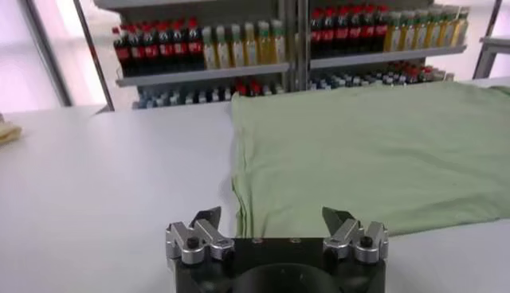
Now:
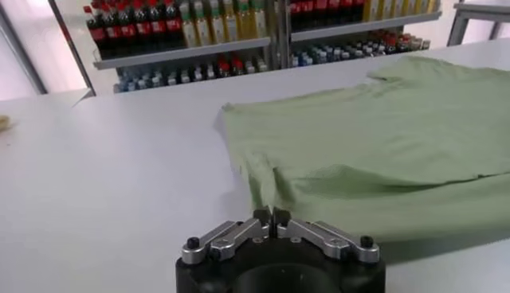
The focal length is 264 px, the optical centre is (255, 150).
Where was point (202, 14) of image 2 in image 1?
[223, 39]
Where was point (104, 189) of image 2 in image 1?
[100, 211]
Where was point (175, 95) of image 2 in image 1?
[191, 114]
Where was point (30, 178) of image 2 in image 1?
[27, 193]
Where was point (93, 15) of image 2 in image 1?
[120, 36]
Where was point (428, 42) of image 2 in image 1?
[451, 75]
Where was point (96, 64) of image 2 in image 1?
[118, 81]
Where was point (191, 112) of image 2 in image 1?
[203, 133]
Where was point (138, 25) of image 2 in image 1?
[161, 46]
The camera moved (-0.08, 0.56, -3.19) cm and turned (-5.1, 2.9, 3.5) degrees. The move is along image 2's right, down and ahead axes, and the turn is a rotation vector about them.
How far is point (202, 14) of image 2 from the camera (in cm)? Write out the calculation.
Same point in image 1: (223, 39)
Lens distortion: small
With the camera's turn undone = (223, 39) rotated by (5.1, -2.9, -3.5) degrees = (200, 12)
Shift in x = 200 - 202 = -2 px, too small to triangulate
Depth by eye ≈ 127.2 cm
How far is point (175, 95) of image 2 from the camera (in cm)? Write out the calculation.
Same point in image 1: (191, 114)
Lens distortion: small
With the camera's turn undone = (191, 114) rotated by (5.1, -2.9, -3.5) degrees = (173, 94)
Shift in x = 173 - 175 = -2 px, too small to triangulate
Depth by eye ≈ 56.7 cm
